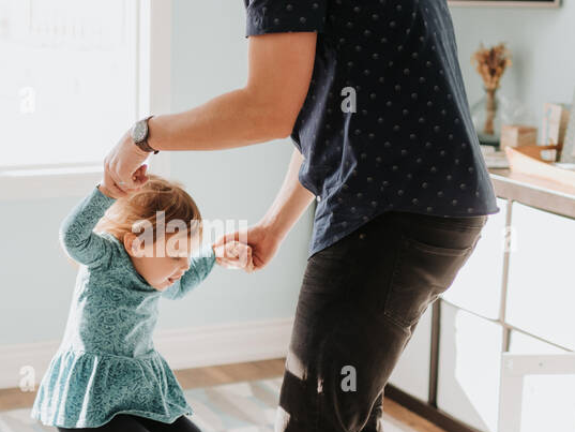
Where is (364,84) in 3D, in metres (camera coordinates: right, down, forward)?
(0.12, -0.20, 2.08)

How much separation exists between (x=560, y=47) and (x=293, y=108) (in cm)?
210

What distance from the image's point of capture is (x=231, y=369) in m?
4.47

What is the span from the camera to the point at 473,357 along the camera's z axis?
3.78m

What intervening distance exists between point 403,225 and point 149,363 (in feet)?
2.48

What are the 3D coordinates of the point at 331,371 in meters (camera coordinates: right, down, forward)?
(0.07, 0.25, 2.11)

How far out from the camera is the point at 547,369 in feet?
10.4

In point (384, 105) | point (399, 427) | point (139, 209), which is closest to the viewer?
point (384, 105)

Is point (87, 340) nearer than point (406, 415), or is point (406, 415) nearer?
point (87, 340)

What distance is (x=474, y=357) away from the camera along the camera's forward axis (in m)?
3.77

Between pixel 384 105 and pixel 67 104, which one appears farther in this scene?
pixel 67 104

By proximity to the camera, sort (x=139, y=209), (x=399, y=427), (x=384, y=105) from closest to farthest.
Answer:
(x=384, y=105), (x=139, y=209), (x=399, y=427)

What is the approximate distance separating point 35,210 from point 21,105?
13.0 inches

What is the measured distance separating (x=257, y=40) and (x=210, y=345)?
2.59 meters

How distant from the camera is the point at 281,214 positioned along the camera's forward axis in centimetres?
249

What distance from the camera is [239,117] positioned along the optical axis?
2045 mm

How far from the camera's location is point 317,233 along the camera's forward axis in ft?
7.15

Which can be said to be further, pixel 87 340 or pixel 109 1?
pixel 109 1

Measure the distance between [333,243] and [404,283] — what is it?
0.13 metres

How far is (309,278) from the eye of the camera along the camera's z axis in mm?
2174

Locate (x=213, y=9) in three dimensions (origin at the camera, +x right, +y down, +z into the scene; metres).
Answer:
(-0.24, -0.67, 4.37)

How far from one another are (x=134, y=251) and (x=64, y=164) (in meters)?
1.76

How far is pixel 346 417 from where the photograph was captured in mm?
2139
